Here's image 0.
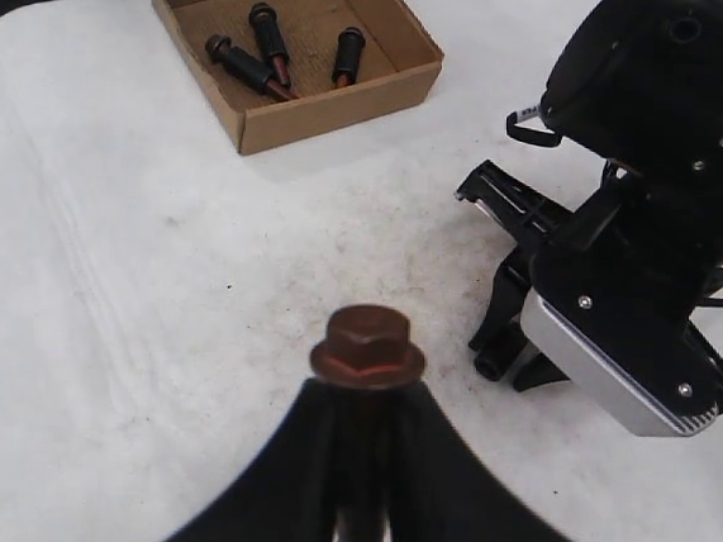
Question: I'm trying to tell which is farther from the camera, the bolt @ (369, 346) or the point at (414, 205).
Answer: point at (414, 205)

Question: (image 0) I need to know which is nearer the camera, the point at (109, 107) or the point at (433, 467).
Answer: point at (433, 467)

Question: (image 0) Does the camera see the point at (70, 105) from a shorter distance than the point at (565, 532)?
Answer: no

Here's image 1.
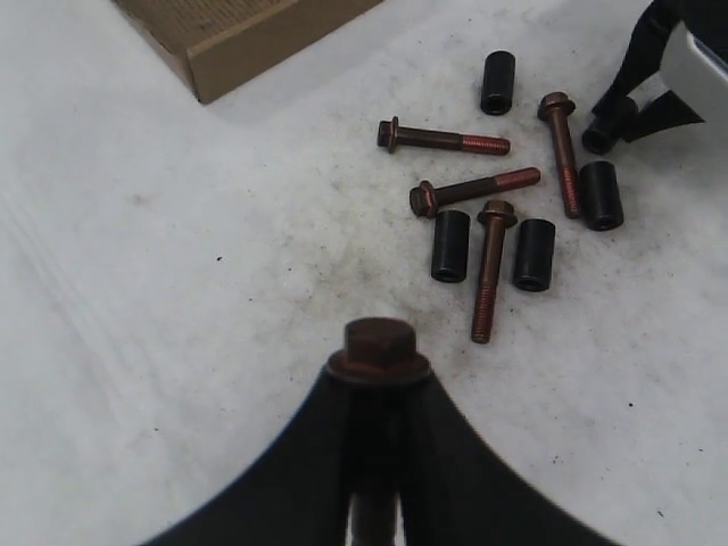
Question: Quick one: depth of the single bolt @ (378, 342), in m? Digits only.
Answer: 0.104

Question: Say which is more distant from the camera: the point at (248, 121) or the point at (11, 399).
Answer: point at (248, 121)

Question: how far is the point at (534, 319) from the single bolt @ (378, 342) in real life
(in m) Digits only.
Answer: 0.196

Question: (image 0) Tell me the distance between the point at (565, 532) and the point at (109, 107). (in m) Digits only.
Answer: 0.366

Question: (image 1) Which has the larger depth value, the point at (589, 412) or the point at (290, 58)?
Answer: point at (290, 58)

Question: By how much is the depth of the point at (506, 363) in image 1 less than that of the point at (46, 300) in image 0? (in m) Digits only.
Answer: 0.057

